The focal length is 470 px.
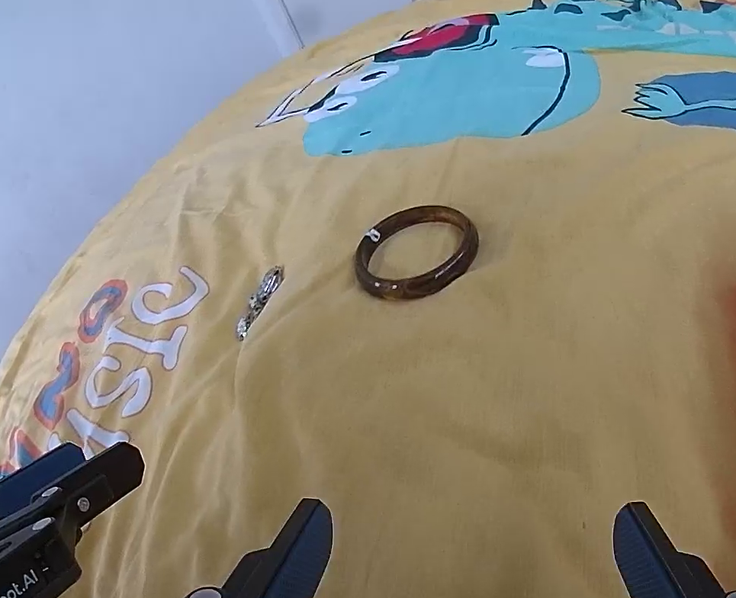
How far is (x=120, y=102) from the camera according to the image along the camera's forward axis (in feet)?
4.941

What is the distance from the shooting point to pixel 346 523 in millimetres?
182

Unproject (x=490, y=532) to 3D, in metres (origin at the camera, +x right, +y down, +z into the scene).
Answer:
(0.043, 0.086, 0.154)

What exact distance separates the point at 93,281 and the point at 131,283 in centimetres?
14.4

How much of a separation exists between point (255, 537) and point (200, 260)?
274mm

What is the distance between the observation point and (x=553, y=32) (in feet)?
1.608

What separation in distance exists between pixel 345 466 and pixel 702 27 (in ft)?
1.989

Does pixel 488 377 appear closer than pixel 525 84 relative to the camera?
Yes

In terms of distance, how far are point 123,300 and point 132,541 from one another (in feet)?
0.892

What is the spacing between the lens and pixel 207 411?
0.272 meters

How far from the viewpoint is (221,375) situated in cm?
29.1

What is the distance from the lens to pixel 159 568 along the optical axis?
0.673 feet

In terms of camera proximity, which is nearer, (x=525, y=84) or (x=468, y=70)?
(x=525, y=84)

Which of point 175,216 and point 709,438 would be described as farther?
point 175,216

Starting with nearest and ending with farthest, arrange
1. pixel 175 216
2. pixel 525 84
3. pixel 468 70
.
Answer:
pixel 525 84 → pixel 468 70 → pixel 175 216

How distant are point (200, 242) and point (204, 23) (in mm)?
1904

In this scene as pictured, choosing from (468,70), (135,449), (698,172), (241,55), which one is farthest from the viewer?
(241,55)

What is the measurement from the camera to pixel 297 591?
0.280ft

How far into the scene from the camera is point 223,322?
0.333m

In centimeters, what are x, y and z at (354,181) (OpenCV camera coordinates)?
(-1.4, -9.4, 37.4)

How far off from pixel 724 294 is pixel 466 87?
348 millimetres

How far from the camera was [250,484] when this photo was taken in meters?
0.219

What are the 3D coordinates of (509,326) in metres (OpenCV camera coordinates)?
(0.068, 0.013, 0.218)
